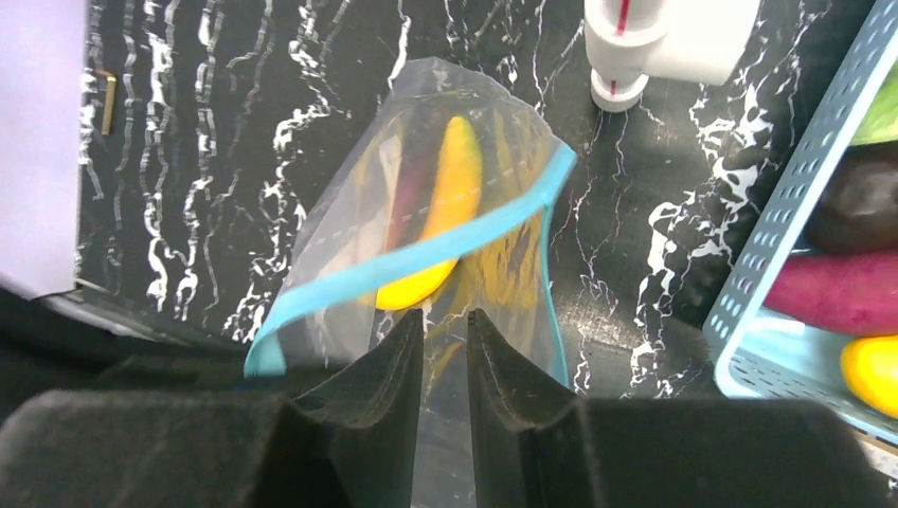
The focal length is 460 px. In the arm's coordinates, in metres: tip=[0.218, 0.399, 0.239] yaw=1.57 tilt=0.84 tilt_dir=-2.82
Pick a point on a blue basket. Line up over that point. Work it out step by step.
Blue basket: pixel (788, 234)
Going straight down, the gripper lands at: (538, 260)
Gap right in the picture ≈ 0.138 m
Gap up in the picture ≈ 0.023 m
Picture right, in the arm's axes = (cos(yaw), sin(yaw)) = (cos(1.57), sin(1.57)) = (0.001, 1.000)
Picture up, in the arm's axes = (-sin(yaw), cos(yaw)) = (-1.000, 0.001)
Move = gap right × picture right + gap up × picture up = 0.138 × (0.001, 1.000) + 0.023 × (-1.000, 0.001) = (-0.023, 0.138) m
New position = tip + move = (0.218, 0.399) + (-0.023, 0.138) = (0.195, 0.537) m
Length of the move = √((-0.023)² + 0.138²) = 0.140 m
Lined up already (within 0.02 m)? 0.140 ≥ 0.02, so no
